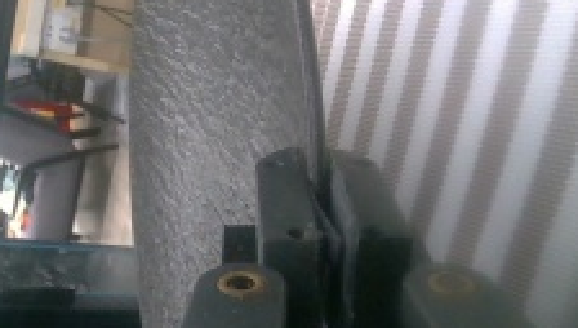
farther from camera: pixel [207, 32] or pixel [91, 215]?
Pixel [91, 215], I'd say.
Depth to pixel [192, 174], please. Answer in centimetres. Roughly is fine.
20 centimeters.
Along the viewing direction, how far away is pixel [483, 50], in centimetres? Roughly is fine.
It's about 20 centimeters away.
Estimate the distance that separates pixel [483, 50] and pixel [99, 145]. Answer in centimetres. Roughly is fine.
The distance is about 335 centimeters.
Tell me the distance between the camera and pixel [318, 1]. Answer in centimetres. Roughly is fine.
Somewhere near 29 centimeters.
Which sits further from the lens, pixel [310, 171] or pixel [99, 145]?
pixel [99, 145]
how far away is pixel [192, 174] from pixel [91, 215]
Answer in centimetres. Roughly is fine.
I'd say 358 centimeters.
